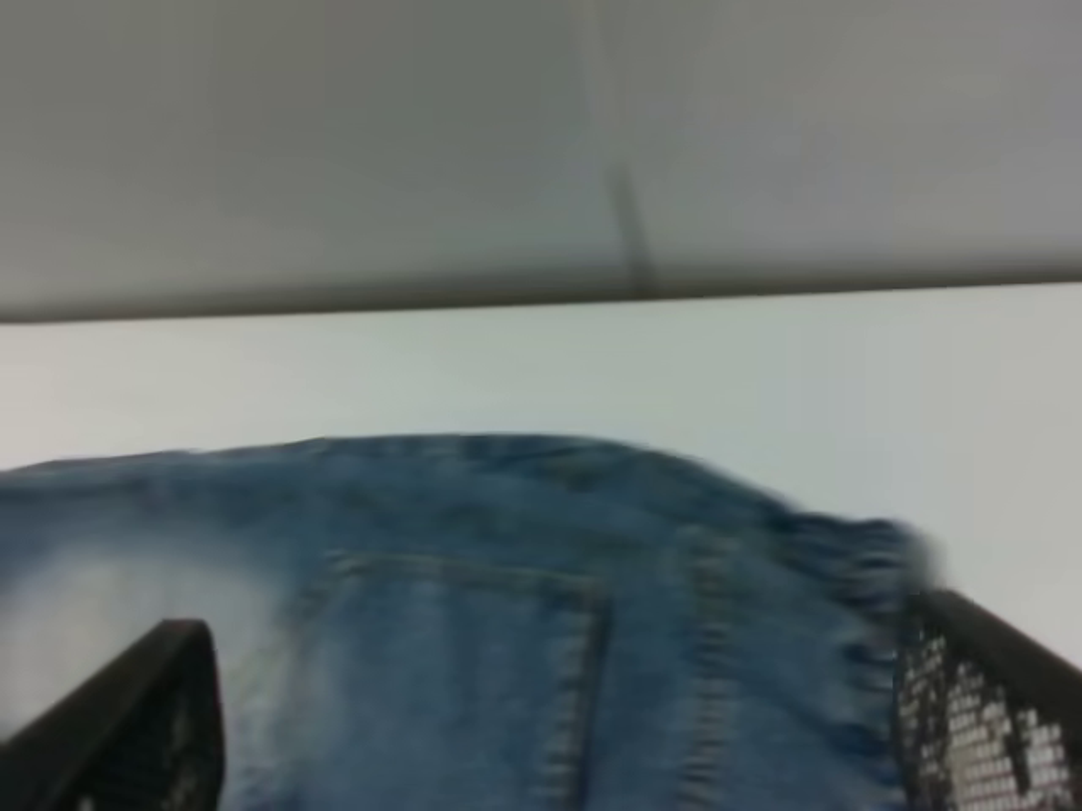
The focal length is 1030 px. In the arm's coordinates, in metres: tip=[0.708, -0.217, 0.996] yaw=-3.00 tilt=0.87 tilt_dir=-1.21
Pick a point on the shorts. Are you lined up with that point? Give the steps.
Shorts: pixel (506, 607)
Where the gripper would land, going straight down: below the picture
Error right in the picture ≈ -0.065 m
Error up in the picture ≈ 0.069 m
Picture right, in the arm's axes = (cos(yaw), sin(yaw)) = (cos(-3.00), sin(-3.00)) = (-0.990, -0.141)
Picture up, in the arm's axes = (-sin(yaw), cos(yaw)) = (0.141, -0.990)
Move = error right · picture right + error up · picture up = -0.065 · (-0.990, -0.141) + 0.069 · (0.141, -0.990) = (0.074, -0.059) m
New position = tip + move = (0.708, -0.217) + (0.074, -0.059) = (0.782, -0.276) m
Distance to move = √(0.074² + (-0.059)²) = 0.095 m
Lined up (within 0.02 m)? 0.095 ≥ 0.02, so no
